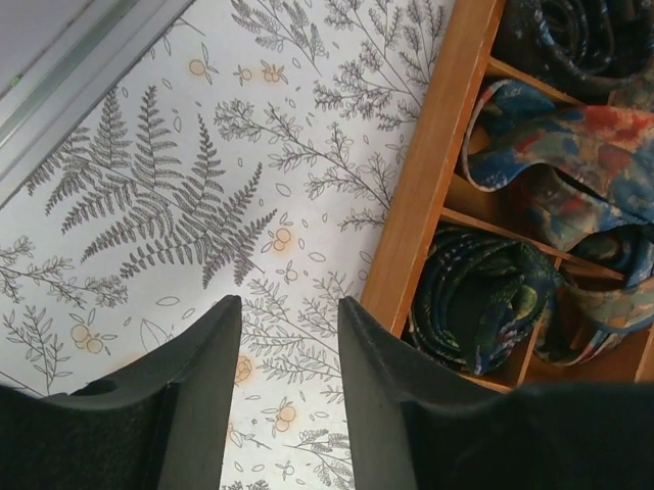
in the picture how much farther away the spot at pixel [333, 384] is than the spot at pixel [80, 227]
A: 17 mm
B: 29 mm
C: 10 mm
D: 48 mm
D
in the picture how much farther away the spot at pixel [609, 374] is than the spot at pixel [628, 195]
A: 28 mm
B: 56 mm
C: 7 mm
D: 14 mm
B
Give an estimate of the distance between the spot at pixel [628, 195] and the spot at pixel [261, 259].
A: 201 mm
B: 94 mm
A
what depth is the spot at pixel [261, 259] at
A: 257 mm
B: 123 mm
C: 178 mm
A
Check whether the distance from the camera to the spot at pixel [30, 351] exceeds 300 mm.
A: Yes
B: No
B
How far away does the spot at pixel [460, 259] sit from the point where this was shot?
A: 159 mm
B: 108 mm
C: 234 mm
C
how far between the spot at pixel [80, 227] and the spot at pixel [30, 351]
A: 72 mm
B: 151 mm
C: 219 mm
D: 104 mm
A
